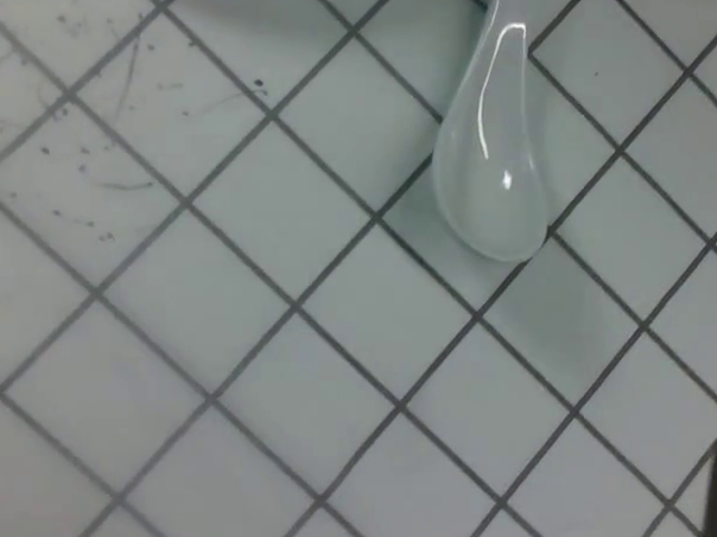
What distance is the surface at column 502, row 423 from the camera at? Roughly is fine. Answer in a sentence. The camera sees the surface at column 502, row 423 at a depth of 0.37 metres.
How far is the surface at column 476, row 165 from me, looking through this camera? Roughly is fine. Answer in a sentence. Along the camera's viewing axis, the surface at column 476, row 165 is 0.36 metres out.
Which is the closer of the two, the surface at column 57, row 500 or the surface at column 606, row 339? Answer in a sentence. Of the surface at column 57, row 500 and the surface at column 606, row 339, the one in front from the camera's view is the surface at column 57, row 500.
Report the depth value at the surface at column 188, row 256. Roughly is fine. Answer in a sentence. The surface at column 188, row 256 lies at roughly 0.34 metres from the camera.
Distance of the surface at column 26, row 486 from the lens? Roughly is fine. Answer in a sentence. The camera is separated from the surface at column 26, row 486 by 0.33 metres.
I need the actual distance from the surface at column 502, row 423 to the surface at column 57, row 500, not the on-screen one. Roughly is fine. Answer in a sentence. The surface at column 57, row 500 lies at a distance from the surface at column 502, row 423 of about 0.15 metres.
